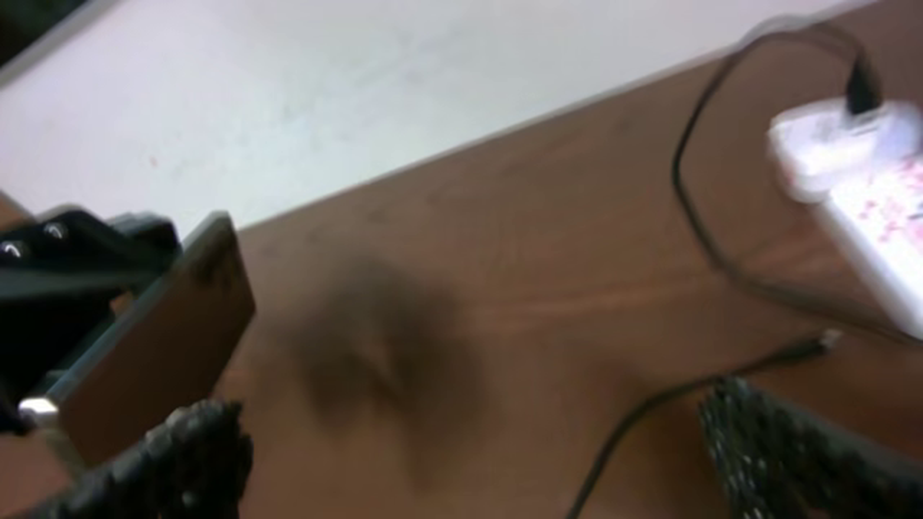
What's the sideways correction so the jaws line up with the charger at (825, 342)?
That's 8.3 inches right.
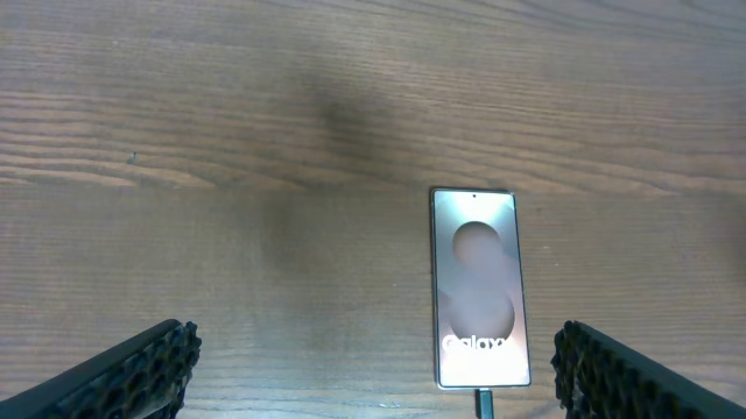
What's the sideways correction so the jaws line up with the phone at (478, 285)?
That's 3.4 inches right.
